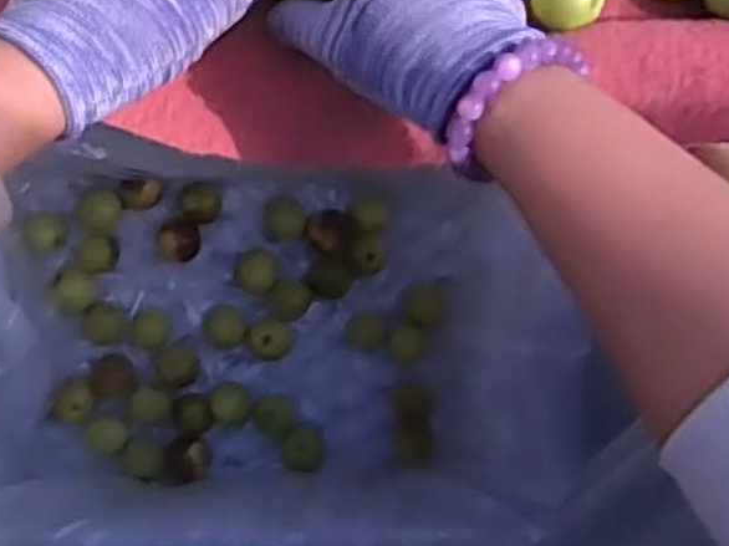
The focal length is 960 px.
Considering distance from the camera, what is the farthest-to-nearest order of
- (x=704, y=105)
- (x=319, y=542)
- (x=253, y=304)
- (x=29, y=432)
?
(x=253, y=304) → (x=29, y=432) → (x=319, y=542) → (x=704, y=105)

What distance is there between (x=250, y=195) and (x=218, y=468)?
218 mm

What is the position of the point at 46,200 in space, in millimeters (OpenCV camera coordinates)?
(-250, -57, 735)

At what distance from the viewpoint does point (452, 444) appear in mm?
745

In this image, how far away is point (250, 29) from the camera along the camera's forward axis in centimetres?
45.0

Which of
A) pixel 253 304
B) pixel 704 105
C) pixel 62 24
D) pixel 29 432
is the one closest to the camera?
pixel 62 24

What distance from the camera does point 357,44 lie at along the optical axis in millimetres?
388

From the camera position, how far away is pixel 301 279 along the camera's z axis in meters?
0.766

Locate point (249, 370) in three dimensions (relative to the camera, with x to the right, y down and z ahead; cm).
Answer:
(-9.1, 7.6, 75.0)

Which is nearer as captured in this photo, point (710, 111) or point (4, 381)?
point (710, 111)

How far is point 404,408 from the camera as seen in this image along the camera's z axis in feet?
2.504

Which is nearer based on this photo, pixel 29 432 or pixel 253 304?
pixel 29 432

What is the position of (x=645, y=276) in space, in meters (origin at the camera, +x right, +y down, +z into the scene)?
(0.092, 0.001, 0.328)

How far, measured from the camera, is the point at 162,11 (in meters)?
0.374

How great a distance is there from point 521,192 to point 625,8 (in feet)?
0.596

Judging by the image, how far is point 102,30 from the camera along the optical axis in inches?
14.19

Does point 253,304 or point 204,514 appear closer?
point 204,514

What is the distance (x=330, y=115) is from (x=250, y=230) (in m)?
0.317

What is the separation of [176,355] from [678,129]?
0.426m

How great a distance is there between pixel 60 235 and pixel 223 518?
271 millimetres

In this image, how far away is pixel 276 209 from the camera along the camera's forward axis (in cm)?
76.1

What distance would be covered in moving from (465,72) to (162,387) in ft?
1.484

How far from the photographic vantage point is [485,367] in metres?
0.653
